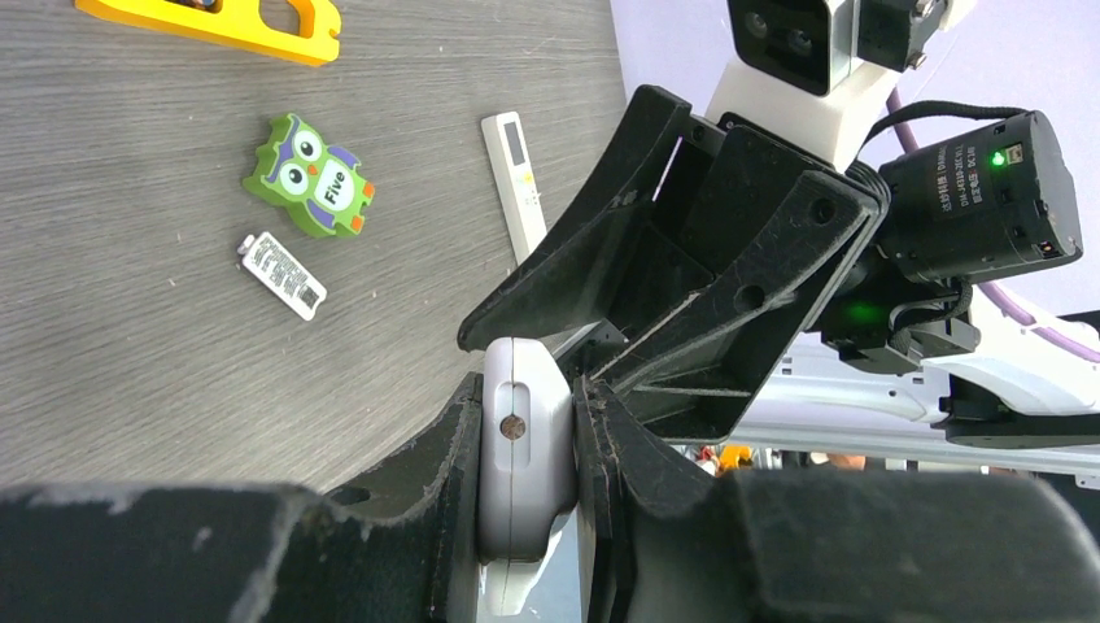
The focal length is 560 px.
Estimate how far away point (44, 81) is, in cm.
23.6
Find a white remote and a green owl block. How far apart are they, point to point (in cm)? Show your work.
White remote: at (502, 129), depth ≈ 48.8 cm
Green owl block: at (308, 181), depth ≈ 32.2 cm
Offset in the image plane ≈ 13.0 cm
Depth offset = 48.8 - 32.2 = 16.6 cm
Straight-line distance = sqrt(offset in the image plane^2 + depth offset^2) = sqrt(13.0^2 + 16.6^2) = 21.1 cm
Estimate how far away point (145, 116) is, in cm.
26.8
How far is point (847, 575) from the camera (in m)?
0.031
